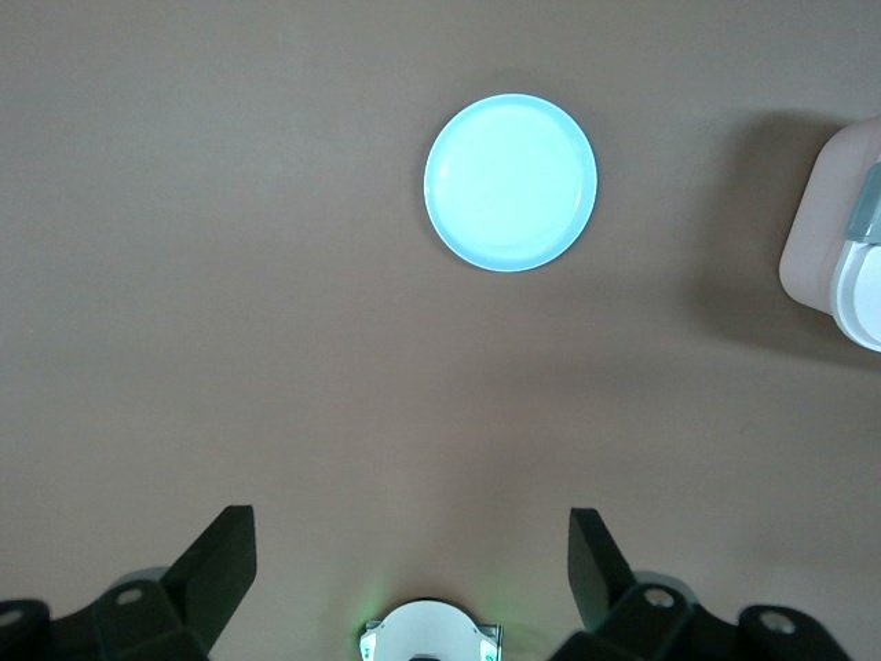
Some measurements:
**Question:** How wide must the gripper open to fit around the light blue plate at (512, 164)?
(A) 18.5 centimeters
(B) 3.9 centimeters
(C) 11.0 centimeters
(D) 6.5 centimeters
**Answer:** (A) 18.5 centimeters

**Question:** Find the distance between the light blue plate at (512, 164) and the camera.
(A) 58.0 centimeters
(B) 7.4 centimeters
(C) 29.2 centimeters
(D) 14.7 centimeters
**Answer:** (A) 58.0 centimeters

